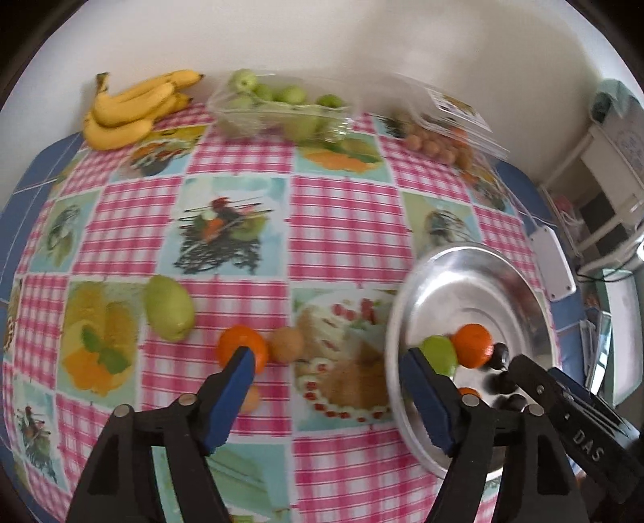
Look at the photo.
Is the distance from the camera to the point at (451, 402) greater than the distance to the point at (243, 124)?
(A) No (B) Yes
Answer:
(A)
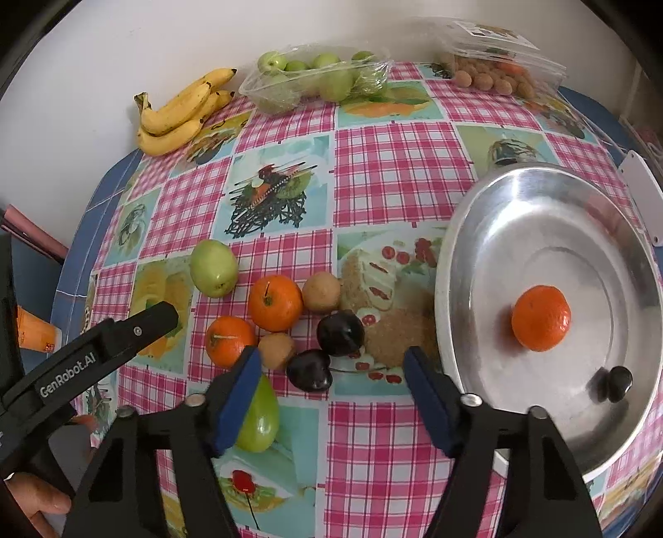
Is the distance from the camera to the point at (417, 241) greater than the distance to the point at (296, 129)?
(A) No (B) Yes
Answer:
(A)
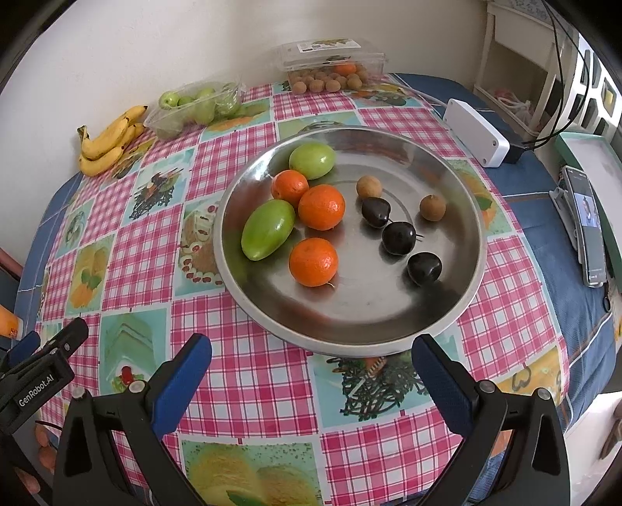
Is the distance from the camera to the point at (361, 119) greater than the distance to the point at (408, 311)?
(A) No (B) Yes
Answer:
(B)
